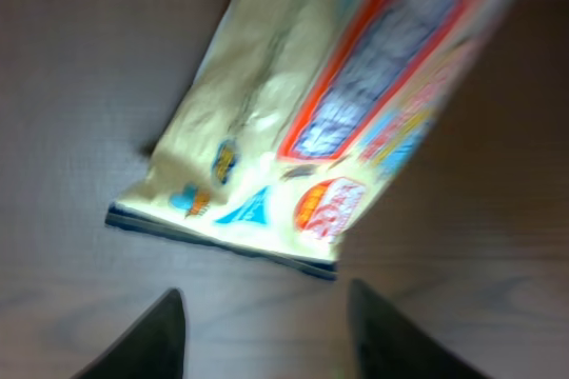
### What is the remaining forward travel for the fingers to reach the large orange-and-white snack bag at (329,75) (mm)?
56 millimetres

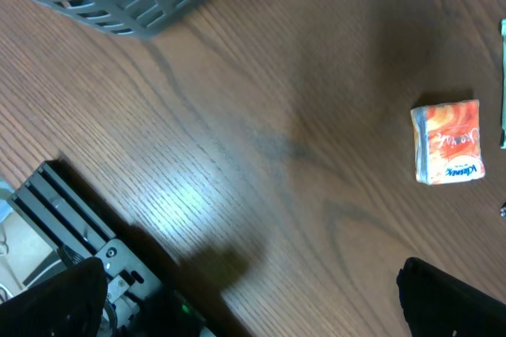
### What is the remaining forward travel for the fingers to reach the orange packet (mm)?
190 millimetres

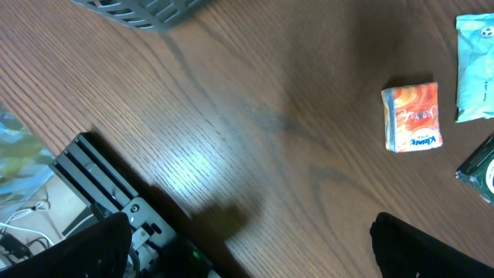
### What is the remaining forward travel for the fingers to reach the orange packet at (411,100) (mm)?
190 millimetres

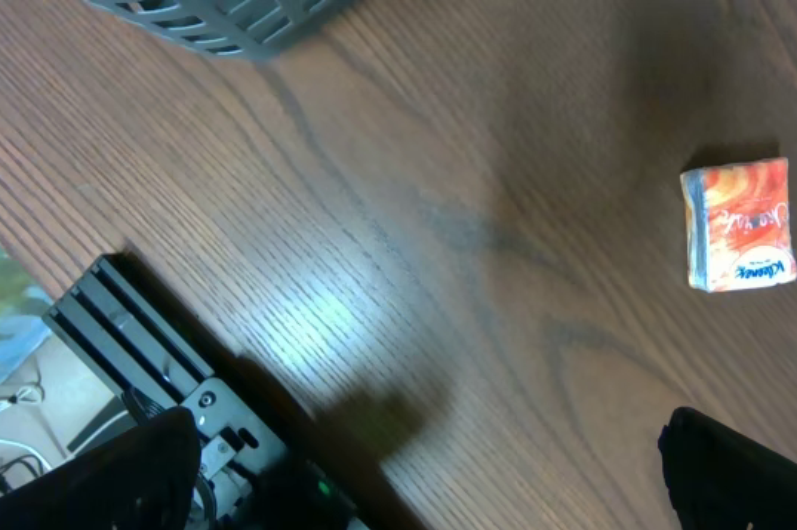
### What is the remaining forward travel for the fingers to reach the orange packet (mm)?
190 millimetres

